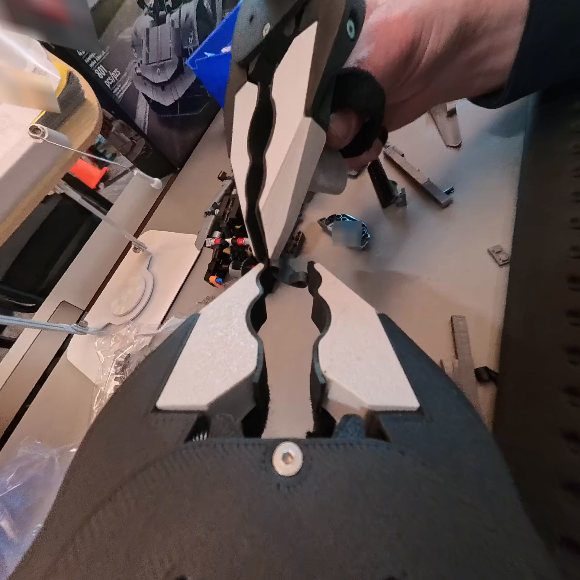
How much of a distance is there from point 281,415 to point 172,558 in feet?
0.565

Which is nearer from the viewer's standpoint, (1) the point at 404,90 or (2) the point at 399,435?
(2) the point at 399,435

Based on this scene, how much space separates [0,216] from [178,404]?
267 millimetres

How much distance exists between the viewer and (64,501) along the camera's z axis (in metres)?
0.047

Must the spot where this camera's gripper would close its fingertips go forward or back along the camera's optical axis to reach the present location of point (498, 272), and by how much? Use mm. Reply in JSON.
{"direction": "forward", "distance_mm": 28}

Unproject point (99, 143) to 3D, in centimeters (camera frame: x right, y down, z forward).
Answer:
(-254.0, -196.3, 325.0)

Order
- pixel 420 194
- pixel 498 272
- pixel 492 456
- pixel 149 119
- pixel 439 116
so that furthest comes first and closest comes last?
pixel 149 119, pixel 439 116, pixel 420 194, pixel 498 272, pixel 492 456

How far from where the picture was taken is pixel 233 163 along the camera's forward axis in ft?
0.464

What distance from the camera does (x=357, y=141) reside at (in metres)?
0.141

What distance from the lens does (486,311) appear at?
0.172 metres

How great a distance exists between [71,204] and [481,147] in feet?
4.580

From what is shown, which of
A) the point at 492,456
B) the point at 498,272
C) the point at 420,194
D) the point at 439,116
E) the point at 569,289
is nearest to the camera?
the point at 492,456

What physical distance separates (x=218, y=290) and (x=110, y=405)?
0.757ft

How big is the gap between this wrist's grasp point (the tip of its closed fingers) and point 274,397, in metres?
0.122

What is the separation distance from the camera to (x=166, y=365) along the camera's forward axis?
0.240 ft

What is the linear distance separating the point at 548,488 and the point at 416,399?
12.0 centimetres

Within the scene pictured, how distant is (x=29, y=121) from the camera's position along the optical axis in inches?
7.96

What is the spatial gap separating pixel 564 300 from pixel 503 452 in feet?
0.306

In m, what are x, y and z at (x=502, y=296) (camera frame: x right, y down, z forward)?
(0.150, 0.005, 0.172)

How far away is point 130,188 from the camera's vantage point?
0.536 meters

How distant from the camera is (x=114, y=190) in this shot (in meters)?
2.594

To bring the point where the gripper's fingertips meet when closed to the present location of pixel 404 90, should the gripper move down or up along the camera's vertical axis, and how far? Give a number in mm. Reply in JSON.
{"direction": "up", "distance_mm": 111}

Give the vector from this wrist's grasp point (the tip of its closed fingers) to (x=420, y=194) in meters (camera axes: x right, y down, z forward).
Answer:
(0.125, -0.076, 0.082)

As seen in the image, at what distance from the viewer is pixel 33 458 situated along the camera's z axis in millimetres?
294

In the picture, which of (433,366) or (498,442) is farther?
(498,442)

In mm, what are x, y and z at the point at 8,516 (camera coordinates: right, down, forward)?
(-312, 252, 270)

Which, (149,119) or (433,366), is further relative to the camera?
(149,119)
